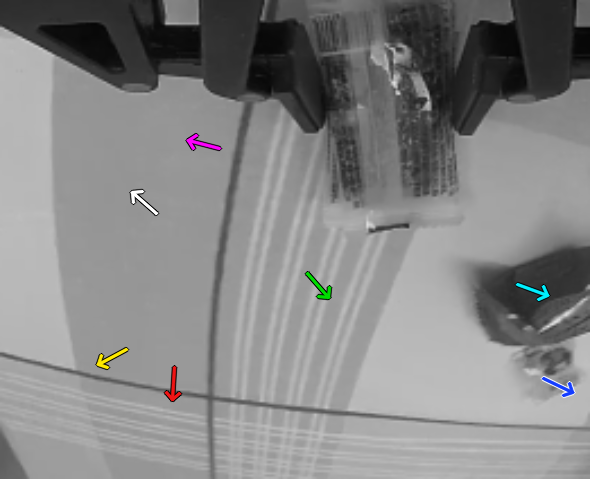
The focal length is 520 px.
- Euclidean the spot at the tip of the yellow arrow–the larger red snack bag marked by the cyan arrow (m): 0.220
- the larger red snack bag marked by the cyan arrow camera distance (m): 0.186
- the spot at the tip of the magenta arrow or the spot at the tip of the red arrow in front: spot at the tip of the magenta arrow
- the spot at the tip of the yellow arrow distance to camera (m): 0.260
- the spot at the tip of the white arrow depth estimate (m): 0.199
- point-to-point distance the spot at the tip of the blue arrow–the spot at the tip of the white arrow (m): 0.247
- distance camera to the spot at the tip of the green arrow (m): 0.224
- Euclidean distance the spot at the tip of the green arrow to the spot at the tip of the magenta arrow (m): 0.089
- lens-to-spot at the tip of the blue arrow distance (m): 0.255
